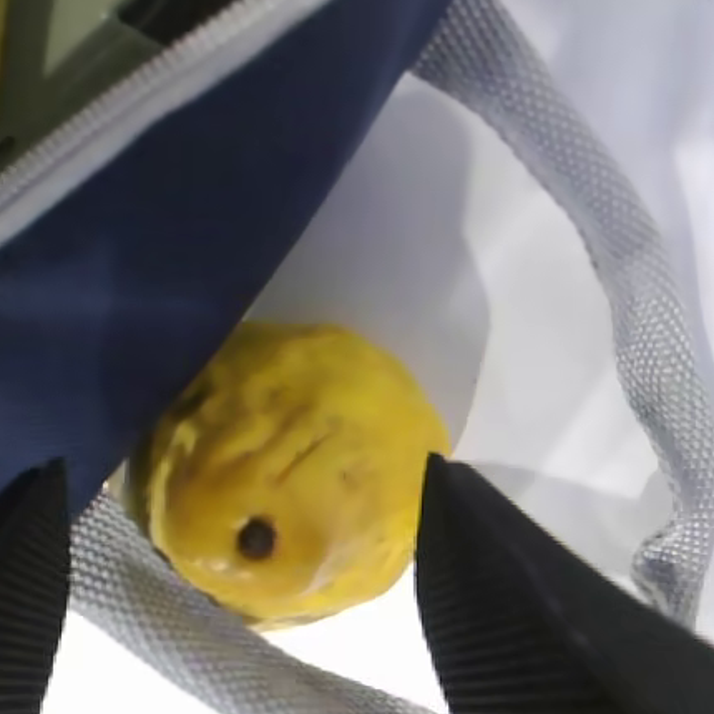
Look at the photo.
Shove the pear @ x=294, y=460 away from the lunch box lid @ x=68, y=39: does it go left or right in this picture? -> right
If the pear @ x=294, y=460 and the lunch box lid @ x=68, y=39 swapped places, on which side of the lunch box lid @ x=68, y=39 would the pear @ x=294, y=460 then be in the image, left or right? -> left
